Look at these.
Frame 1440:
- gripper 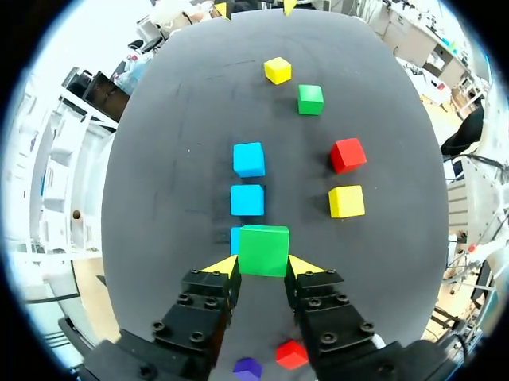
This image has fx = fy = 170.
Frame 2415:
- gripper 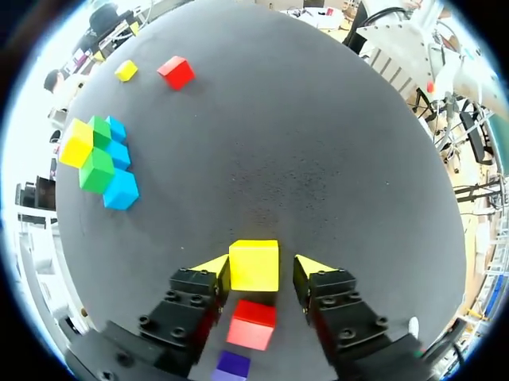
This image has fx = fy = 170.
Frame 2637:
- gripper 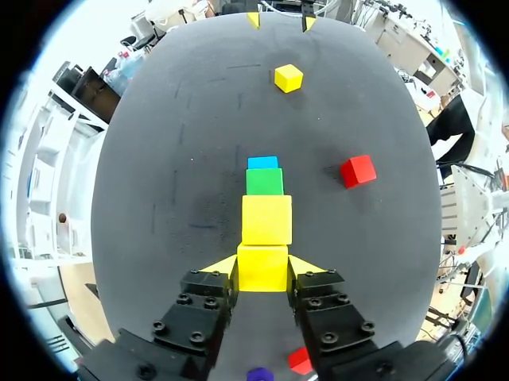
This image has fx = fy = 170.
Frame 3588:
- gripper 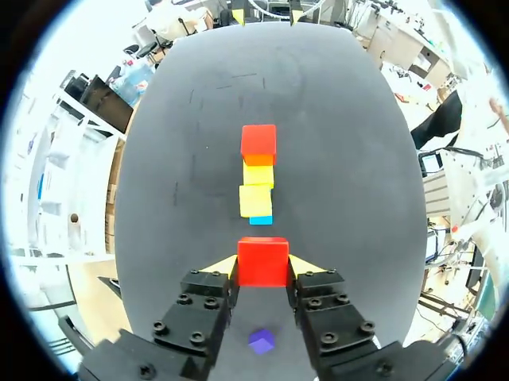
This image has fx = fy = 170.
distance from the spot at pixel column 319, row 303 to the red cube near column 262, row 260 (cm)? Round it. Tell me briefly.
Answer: Looks like 5 cm.
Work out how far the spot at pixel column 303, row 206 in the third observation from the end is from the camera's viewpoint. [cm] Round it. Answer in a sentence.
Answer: I'd estimate 13 cm.
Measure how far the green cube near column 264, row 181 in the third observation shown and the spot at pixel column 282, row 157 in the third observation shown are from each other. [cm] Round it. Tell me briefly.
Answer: Straight line: 8 cm.
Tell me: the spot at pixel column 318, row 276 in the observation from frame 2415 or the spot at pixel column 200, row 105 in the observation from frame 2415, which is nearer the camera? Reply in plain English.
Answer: Looks like the spot at pixel column 318, row 276 in the observation from frame 2415.
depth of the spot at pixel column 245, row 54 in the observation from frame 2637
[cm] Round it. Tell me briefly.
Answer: Approximately 24 cm.
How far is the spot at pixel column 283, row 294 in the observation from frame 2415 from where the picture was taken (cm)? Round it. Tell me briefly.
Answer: 12 cm from the camera.
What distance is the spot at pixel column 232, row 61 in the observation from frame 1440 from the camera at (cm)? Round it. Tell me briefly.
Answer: Looks like 24 cm.
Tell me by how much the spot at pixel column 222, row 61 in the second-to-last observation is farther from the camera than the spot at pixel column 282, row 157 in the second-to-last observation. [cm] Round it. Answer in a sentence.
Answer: It's 4 cm farther away.
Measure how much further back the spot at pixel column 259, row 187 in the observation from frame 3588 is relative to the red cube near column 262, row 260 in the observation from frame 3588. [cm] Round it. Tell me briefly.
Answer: Something like 6 cm.
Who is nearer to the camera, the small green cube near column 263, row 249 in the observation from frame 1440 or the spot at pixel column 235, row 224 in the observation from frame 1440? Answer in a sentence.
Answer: The small green cube near column 263, row 249 in the observation from frame 1440 is the nearer one.
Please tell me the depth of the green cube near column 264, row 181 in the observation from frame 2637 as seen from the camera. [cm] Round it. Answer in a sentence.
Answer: Its depth is about 14 cm.
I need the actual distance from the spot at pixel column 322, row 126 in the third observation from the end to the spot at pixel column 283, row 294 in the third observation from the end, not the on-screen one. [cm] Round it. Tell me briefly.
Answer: Roughly 15 cm in a straight line.
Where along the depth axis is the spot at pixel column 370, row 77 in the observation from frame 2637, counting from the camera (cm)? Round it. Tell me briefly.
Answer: Roughly 23 cm.
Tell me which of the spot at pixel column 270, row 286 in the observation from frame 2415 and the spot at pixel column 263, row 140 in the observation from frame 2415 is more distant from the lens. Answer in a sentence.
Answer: The more distant is the spot at pixel column 263, row 140 in the observation from frame 2415.
